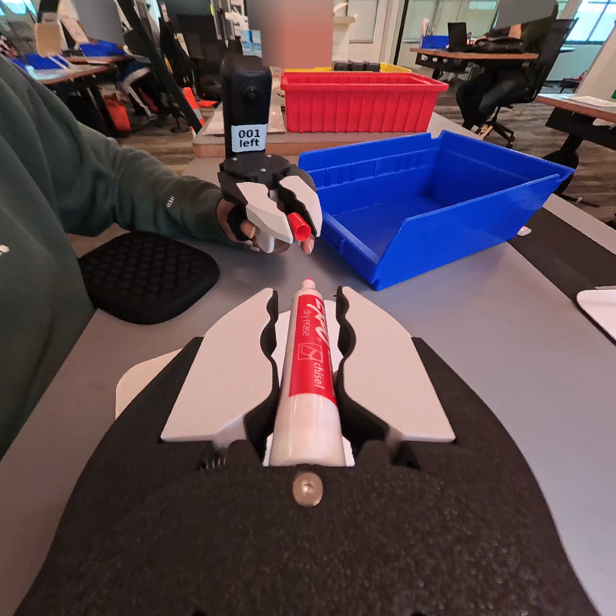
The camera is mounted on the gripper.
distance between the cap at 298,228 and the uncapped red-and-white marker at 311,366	174 mm.
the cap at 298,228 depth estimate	229 mm.
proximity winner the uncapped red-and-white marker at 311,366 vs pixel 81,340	The uncapped red-and-white marker at 311,366.
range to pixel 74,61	2882 mm.
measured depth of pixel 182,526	45 mm.
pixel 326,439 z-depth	61 mm.
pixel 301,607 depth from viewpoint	37 mm.
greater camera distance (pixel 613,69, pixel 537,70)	Pixel 613,69.
